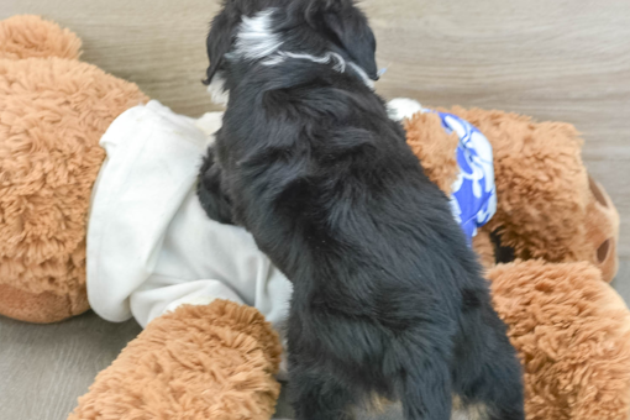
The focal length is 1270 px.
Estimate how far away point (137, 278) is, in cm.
73.7
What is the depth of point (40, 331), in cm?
79.6
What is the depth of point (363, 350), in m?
0.61
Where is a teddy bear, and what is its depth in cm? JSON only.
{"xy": [197, 281], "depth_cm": 74.0}
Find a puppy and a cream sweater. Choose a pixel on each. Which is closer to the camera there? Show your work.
Puppy: at (357, 245), depth ≈ 61.5 cm
Cream sweater: at (167, 227), depth ≈ 73.7 cm
Compare the depths: 61.5 < 73.7
Closer to the camera: puppy
